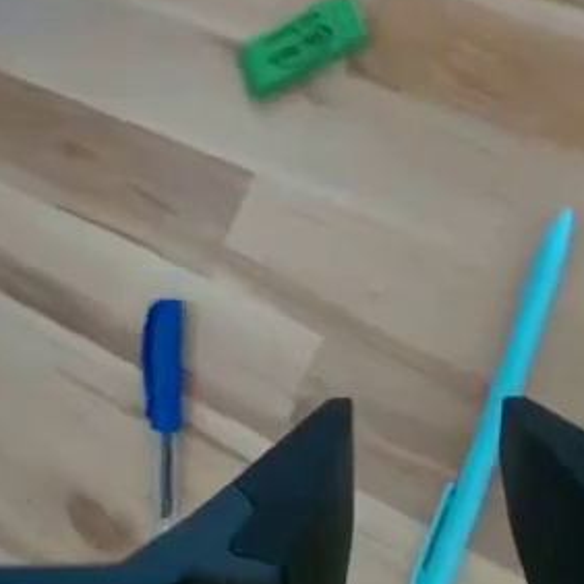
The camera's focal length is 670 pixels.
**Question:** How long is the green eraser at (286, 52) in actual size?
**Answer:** 1.9 inches

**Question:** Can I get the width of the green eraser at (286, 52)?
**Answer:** 0.8 inches

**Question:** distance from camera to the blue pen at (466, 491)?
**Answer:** 8.8 inches

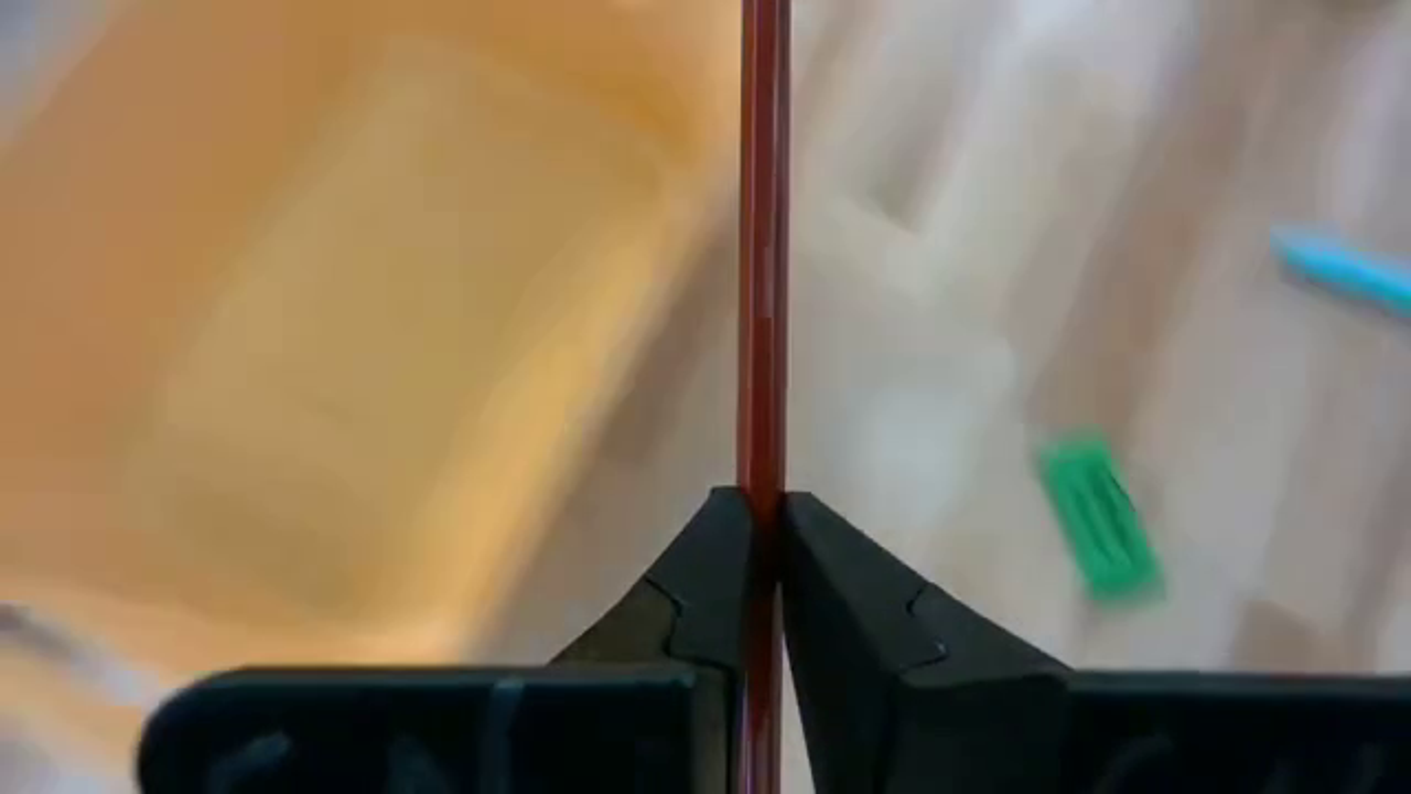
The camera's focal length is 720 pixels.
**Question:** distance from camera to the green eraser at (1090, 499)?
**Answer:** 8.3 inches

